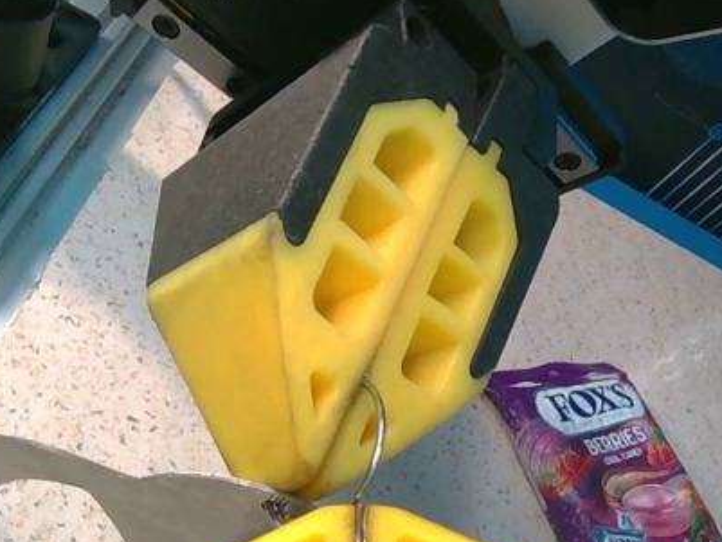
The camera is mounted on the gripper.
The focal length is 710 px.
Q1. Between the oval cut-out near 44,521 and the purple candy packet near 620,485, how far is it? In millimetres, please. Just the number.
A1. 312

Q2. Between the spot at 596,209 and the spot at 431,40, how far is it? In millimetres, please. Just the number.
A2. 593

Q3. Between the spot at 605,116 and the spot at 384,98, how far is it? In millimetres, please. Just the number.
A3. 73

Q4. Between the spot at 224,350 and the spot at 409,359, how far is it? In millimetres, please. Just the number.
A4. 32

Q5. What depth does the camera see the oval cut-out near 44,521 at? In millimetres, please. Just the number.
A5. 275

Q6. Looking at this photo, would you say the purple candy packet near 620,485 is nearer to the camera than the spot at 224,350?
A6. no

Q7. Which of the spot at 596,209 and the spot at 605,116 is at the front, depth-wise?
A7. spot at 605,116

